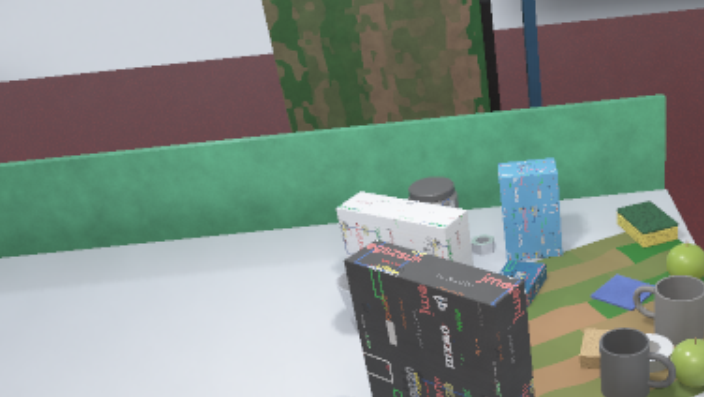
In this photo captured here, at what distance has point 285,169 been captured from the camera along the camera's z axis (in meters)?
1.762

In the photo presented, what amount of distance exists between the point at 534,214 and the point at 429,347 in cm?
56.4

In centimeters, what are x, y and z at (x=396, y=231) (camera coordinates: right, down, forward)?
(6.9, 5.1, 137.0)

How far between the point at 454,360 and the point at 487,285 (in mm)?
98

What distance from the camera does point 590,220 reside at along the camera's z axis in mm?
1557

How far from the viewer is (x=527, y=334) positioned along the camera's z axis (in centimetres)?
88.1

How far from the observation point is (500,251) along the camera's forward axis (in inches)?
59.30

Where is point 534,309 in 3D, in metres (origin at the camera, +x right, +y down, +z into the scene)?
(0.282, 0.172, 1.314)

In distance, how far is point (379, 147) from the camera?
172.1 cm

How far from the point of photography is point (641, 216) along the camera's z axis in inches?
57.69

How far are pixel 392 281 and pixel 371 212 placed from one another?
47.8cm

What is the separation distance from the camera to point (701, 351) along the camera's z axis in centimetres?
105.0

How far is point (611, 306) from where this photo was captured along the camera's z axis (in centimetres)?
128.4

